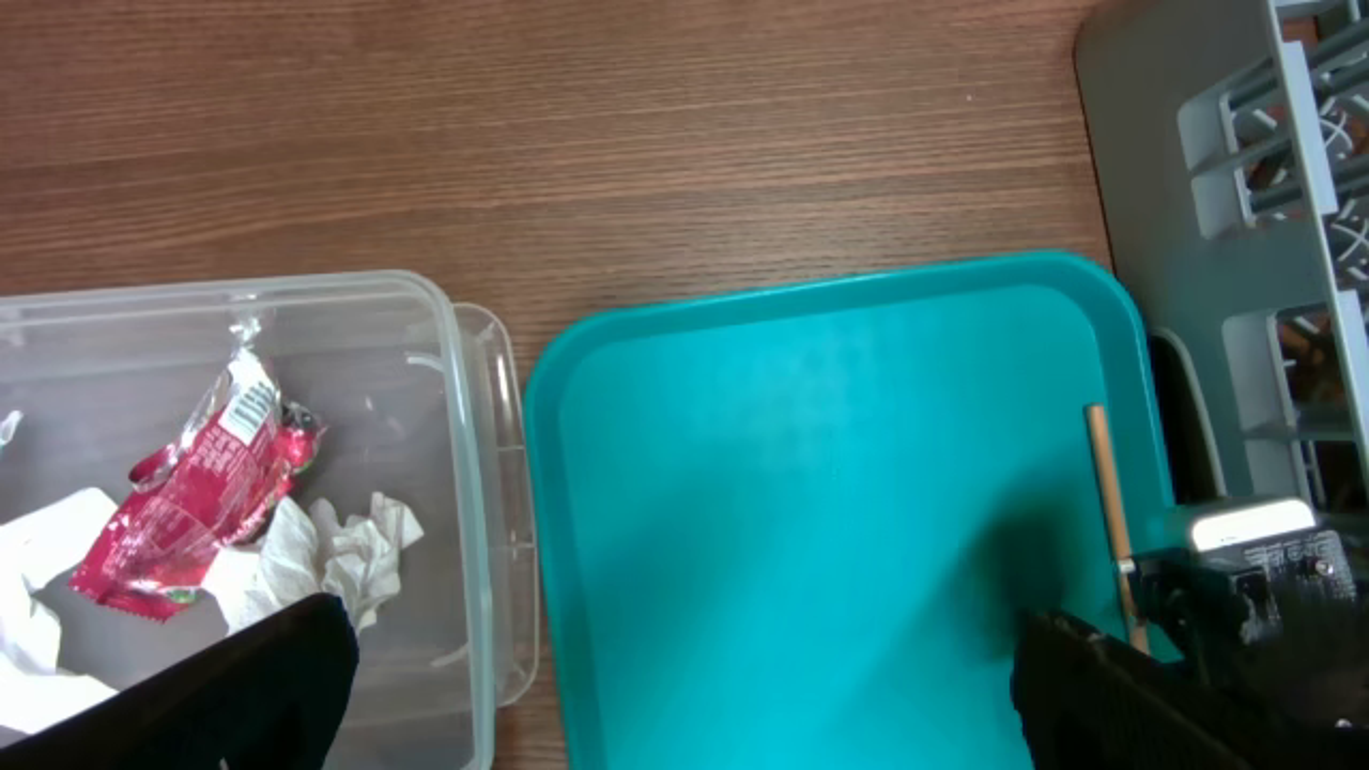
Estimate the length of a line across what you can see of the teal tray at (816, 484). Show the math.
True size ≈ 30.3 cm
Opposite edges: (543, 574), (1169, 491)
Size in pixels = √((1169 - 543)² + (574 - 491)²) = 631 px
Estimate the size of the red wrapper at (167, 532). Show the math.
True size ≈ 11.9 cm
Opposite edges: (103, 604), (281, 405)
Size in pixels = √((281 - 103)² + (604 - 405)²) = 267 px
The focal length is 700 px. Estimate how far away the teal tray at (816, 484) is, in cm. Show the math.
Depth = focal length · true size / size in pixels = 700 · 30.3 / 631 = 33.6 cm
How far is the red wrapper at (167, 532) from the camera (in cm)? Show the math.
Depth = focal length · true size / size in pixels = 700 · 11.9 / 267 = 31.2 cm
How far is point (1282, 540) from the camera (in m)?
0.22
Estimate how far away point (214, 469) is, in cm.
29.8
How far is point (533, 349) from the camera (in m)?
0.34
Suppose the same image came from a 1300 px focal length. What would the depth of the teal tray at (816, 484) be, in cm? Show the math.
Depth = focal length · true size / size in pixels = 1300 · 30.3 / 631 = 62.4 cm
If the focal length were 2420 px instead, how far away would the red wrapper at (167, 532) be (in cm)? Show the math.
Depth = focal length · true size / size in pixels = 2420 · 11.9 / 267 = 107.9 cm
